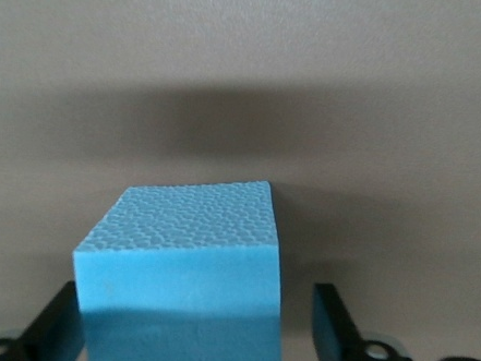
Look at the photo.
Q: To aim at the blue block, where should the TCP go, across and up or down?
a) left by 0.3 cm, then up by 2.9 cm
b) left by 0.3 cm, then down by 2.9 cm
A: a
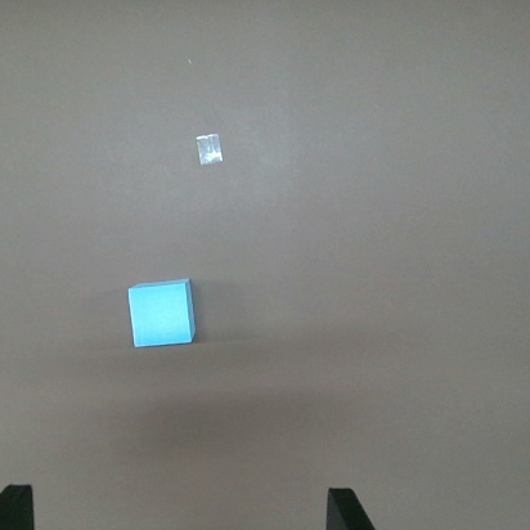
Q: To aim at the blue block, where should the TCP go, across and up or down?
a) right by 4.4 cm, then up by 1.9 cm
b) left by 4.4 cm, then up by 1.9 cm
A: b
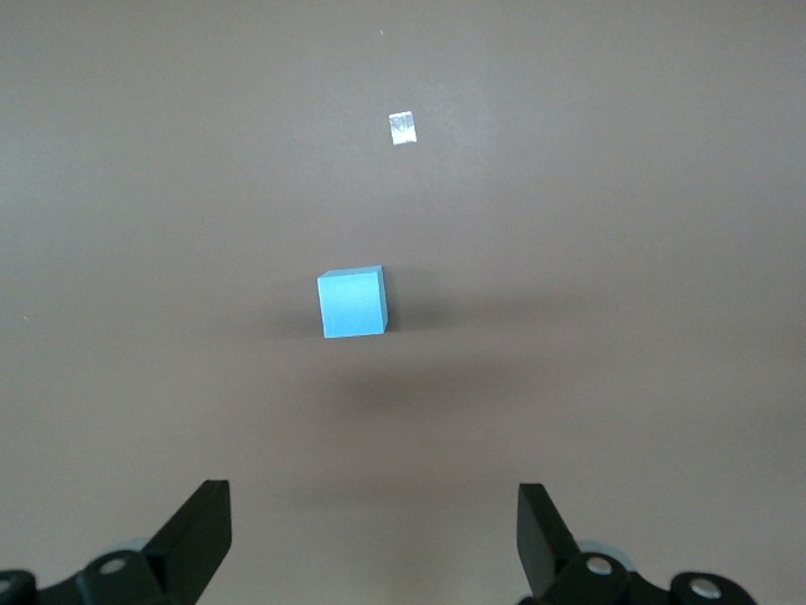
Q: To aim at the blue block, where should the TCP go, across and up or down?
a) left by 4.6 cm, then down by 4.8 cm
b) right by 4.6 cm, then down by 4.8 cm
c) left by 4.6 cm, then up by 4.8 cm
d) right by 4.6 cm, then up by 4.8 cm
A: c
